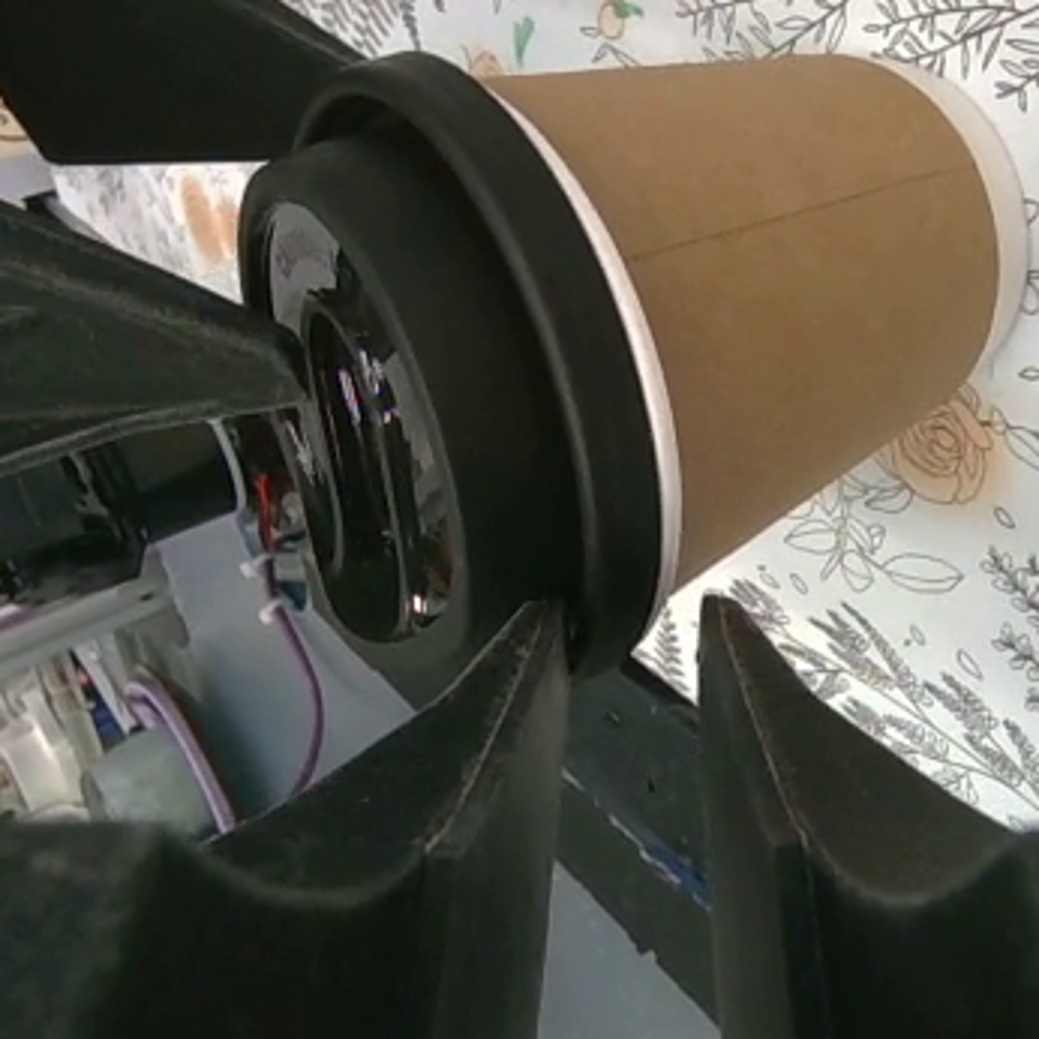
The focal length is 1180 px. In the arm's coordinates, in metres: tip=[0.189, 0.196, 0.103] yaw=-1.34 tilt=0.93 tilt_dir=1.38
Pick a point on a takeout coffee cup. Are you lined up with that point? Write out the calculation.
Takeout coffee cup: at (605, 310)
Spot straight below the gripper: (632, 624)
Offset right in the image ≈ -0.005 m
Offset up in the image ≈ 0.040 m
Image right, in the arm's axes = (cos(yaw), sin(yaw)) = (cos(-1.34), sin(-1.34)) = (0.229, -0.973)
Image up, in the arm's axes = (-sin(yaw), cos(yaw)) = (0.973, 0.229)
Move = offset right × image right + offset up × image up = -0.005 × (0.229, -0.973) + 0.040 × (0.973, 0.229) = (0.038, 0.014) m
Target = tip + move = (0.189, 0.196) + (0.038, 0.014) = (0.227, 0.210) m
Distance to move = √(0.038² + 0.014²) = 0.040 m
Lined up (within 0.02 m)? 0.040 ≥ 0.02, so no
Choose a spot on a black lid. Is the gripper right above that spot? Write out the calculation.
Black lid: at (472, 445)
Spot straight below the gripper: (632, 624)
Offset right in the image ≈ -0.007 m
Offset up in the image ≈ 0.028 m
Image right, in the arm's axes = (cos(yaw), sin(yaw)) = (cos(-1.34), sin(-1.34)) = (0.229, -0.973)
Image up, in the arm's axes = (-sin(yaw), cos(yaw)) = (0.973, 0.229)
Move = offset right × image right + offset up × image up = -0.007 × (0.229, -0.973) + 0.028 × (0.973, 0.229) = (0.026, 0.013) m
Target = tip + move = (0.189, 0.196) + (0.026, 0.013) = (0.215, 0.209) m
Distance to move = √(0.026² + 0.013²) = 0.029 m
Lined up (within 0.02 m)? 0.029 ≥ 0.02, so no
